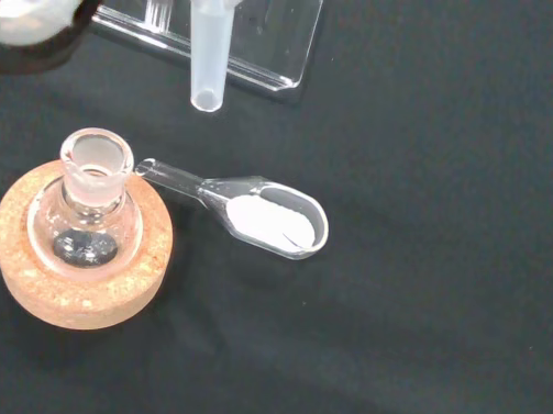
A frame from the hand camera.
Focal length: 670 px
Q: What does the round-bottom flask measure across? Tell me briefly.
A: 4.5cm or so.
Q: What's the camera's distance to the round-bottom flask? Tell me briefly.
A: Roughly 28.3cm from the viewpoint.
